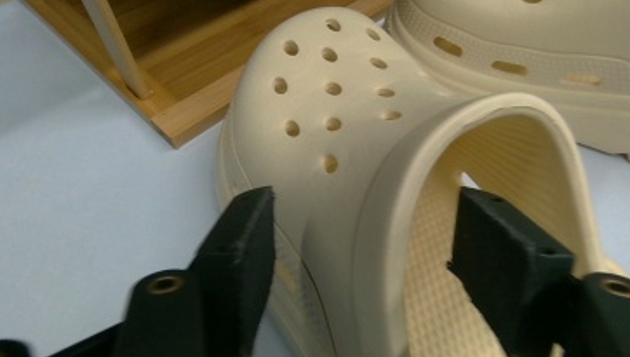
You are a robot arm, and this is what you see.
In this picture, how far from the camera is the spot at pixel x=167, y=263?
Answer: ~18 cm
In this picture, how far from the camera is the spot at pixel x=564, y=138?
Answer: ~12 cm
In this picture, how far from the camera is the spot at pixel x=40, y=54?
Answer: ~25 cm
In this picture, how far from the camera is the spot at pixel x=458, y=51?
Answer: ~23 cm
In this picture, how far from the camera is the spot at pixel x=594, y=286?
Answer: ~6 cm
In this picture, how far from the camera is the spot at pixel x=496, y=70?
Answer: ~23 cm
